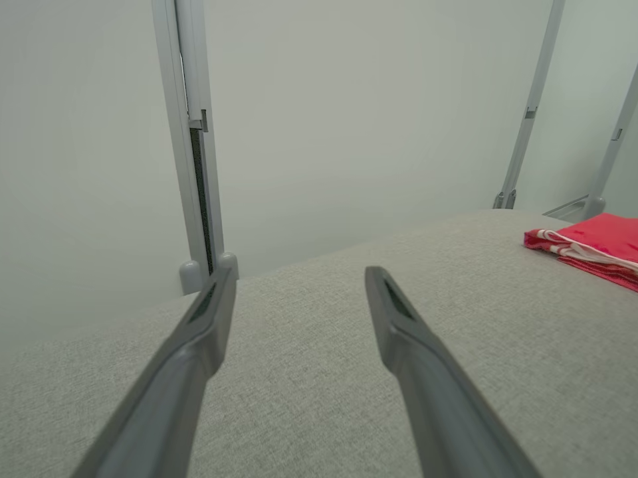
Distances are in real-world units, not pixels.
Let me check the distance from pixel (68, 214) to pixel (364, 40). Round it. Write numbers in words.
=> twenty-four inches
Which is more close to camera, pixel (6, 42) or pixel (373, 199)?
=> pixel (6, 42)
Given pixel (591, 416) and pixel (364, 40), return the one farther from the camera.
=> pixel (364, 40)
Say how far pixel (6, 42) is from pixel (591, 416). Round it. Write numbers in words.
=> twenty-six inches
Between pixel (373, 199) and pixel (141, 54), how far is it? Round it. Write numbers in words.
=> twenty-two inches
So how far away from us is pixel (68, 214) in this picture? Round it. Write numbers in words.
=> nineteen inches
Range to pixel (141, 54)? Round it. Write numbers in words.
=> eighteen inches
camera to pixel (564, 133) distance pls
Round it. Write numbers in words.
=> forty-eight inches
